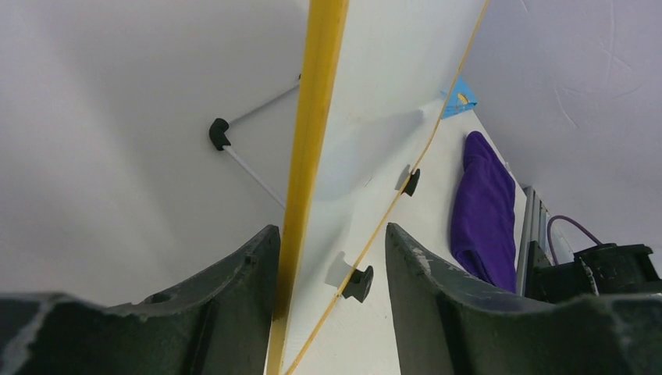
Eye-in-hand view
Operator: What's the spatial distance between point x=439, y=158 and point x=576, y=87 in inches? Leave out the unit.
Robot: 15.6
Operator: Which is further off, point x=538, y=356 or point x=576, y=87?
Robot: point x=576, y=87
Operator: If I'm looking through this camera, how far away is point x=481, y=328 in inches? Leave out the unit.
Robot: 1.9
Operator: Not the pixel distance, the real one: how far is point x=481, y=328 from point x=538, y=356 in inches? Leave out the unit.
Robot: 0.3
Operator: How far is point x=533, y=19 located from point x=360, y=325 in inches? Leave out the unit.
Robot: 26.7
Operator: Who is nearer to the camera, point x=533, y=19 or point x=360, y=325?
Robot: point x=360, y=325
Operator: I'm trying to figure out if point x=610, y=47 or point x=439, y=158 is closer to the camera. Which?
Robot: point x=439, y=158
